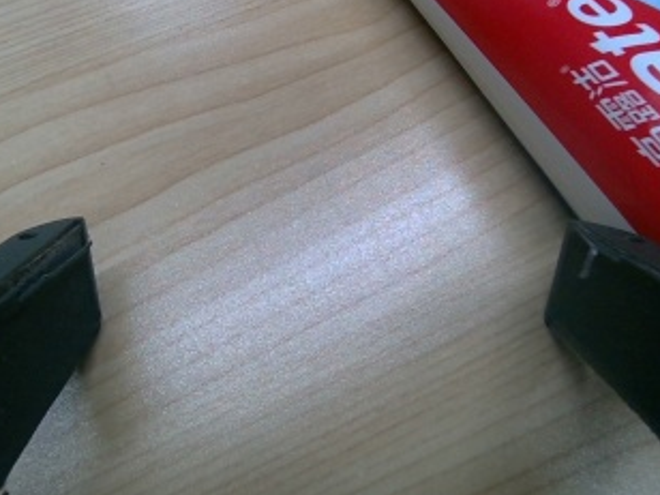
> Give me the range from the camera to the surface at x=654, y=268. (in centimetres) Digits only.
6.6
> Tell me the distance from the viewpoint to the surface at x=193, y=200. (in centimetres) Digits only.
10.7
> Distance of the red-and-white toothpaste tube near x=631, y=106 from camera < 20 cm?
yep
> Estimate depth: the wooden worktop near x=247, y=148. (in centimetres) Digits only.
11.3
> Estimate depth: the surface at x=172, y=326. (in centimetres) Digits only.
9.6
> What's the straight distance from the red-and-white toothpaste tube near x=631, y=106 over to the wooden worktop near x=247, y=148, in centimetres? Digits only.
7.9
